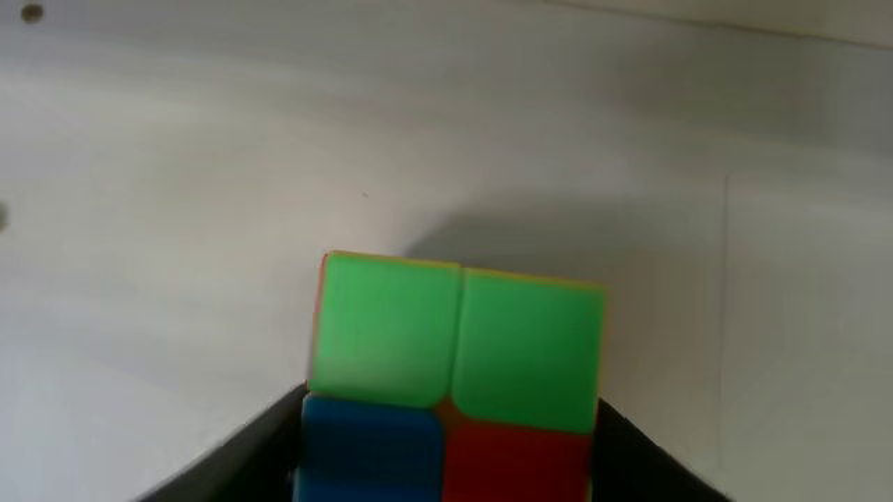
What's the distance from the claw tips to the colour cube located at (x=451, y=405)? (Unit: inches) Digits only.
0.3
